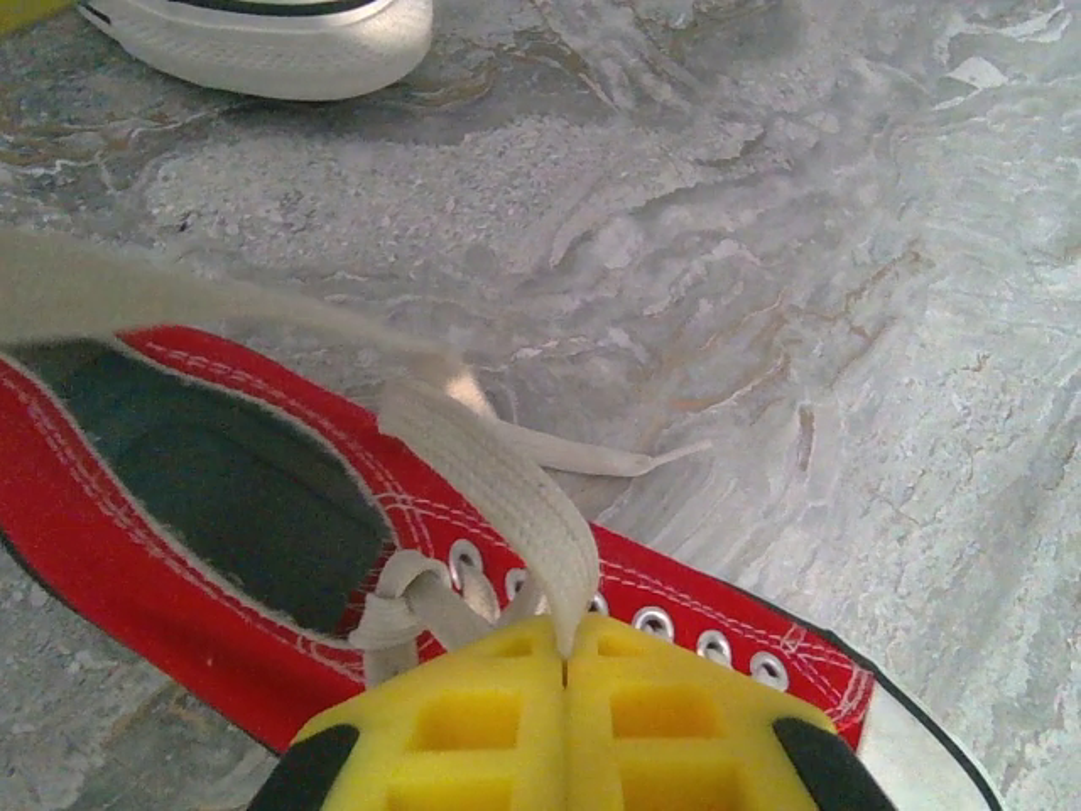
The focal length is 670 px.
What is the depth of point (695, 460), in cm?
21.0
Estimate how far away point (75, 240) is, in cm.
18.7
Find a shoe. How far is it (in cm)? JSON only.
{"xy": [287, 49], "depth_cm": 19.0}
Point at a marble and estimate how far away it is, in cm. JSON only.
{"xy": [774, 228], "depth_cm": 25.3}
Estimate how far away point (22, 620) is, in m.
0.152
